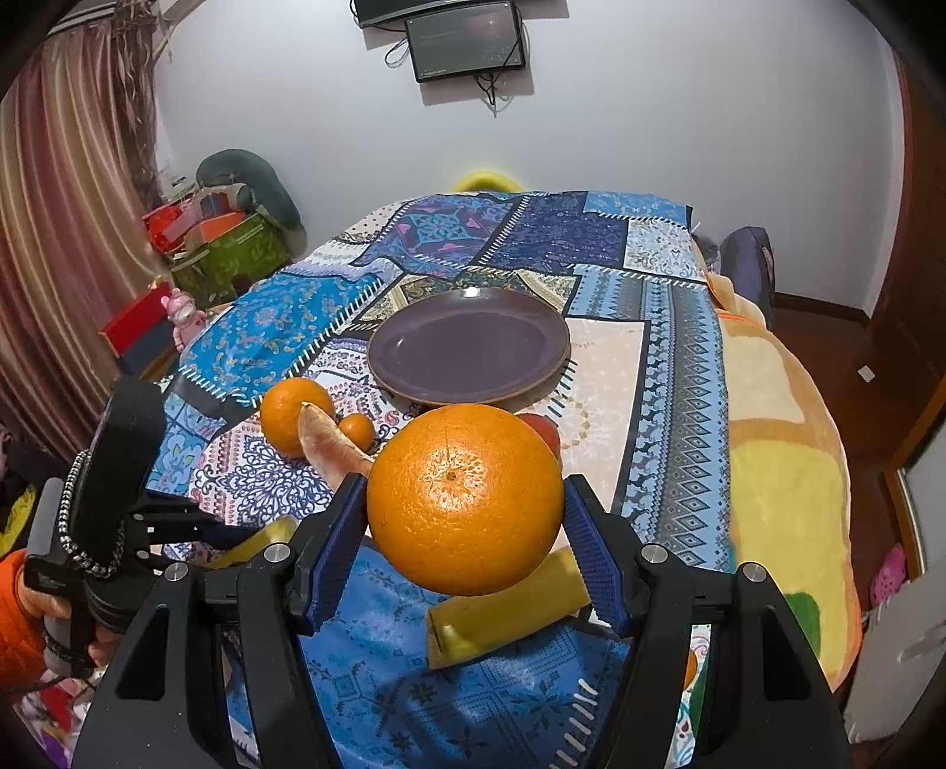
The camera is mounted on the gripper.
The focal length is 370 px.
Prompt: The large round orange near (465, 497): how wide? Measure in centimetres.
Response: My estimate is 5.8 cm.

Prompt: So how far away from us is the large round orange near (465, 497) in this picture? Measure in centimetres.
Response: The camera is 9.4 cm from the large round orange near (465, 497).

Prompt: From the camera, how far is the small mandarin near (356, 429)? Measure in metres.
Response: Estimated at 0.273 m.

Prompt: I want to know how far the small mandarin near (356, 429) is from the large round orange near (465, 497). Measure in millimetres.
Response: 197 mm or so.

